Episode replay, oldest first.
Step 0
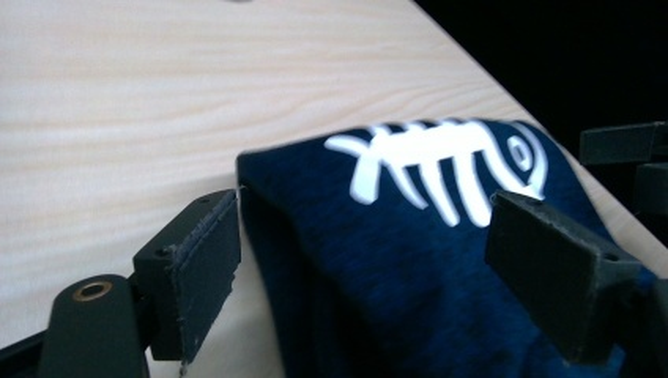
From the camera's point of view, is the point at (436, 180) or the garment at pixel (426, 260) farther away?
the point at (436, 180)
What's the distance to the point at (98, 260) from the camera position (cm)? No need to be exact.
about 13 cm
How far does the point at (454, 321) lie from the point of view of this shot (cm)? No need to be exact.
about 11 cm
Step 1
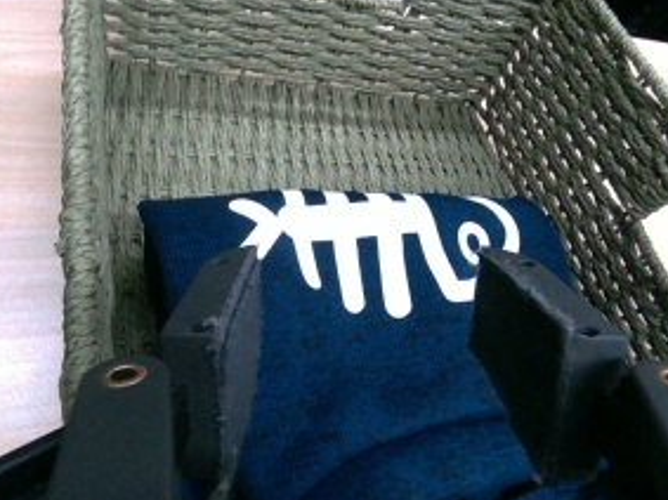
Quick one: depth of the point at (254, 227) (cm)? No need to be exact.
about 20 cm
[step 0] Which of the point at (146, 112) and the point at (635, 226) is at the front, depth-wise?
the point at (146, 112)
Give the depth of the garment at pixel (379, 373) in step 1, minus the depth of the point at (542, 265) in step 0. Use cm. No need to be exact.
12 cm
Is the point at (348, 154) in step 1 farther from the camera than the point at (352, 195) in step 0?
yes
